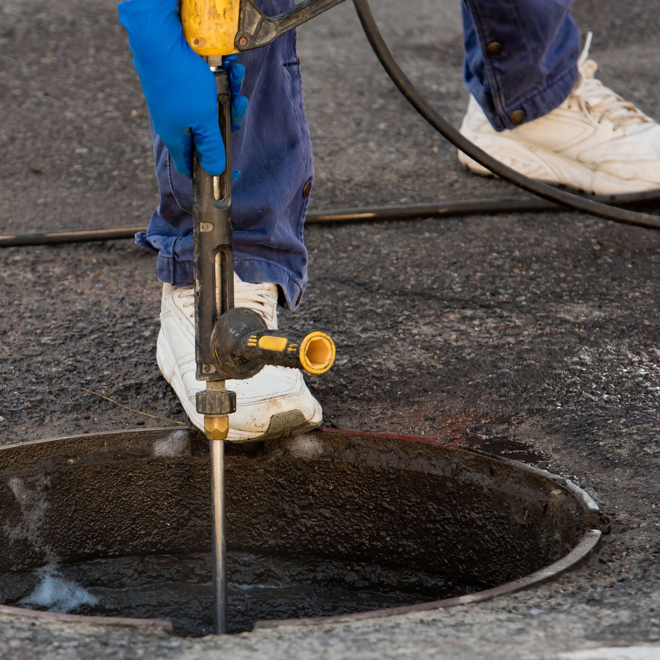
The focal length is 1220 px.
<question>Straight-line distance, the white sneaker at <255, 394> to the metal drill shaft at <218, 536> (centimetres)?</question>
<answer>Roughly 16.7 centimeters</answer>
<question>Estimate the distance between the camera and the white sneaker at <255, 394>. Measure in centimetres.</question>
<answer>Roughly 113.7 centimeters</answer>
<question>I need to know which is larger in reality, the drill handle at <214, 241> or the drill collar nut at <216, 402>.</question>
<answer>The drill handle</answer>
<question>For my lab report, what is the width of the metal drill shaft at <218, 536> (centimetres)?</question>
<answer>Roughly 1.1 centimeters</answer>
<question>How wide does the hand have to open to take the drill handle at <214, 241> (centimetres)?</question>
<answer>Roughly 2.9 centimeters</answer>
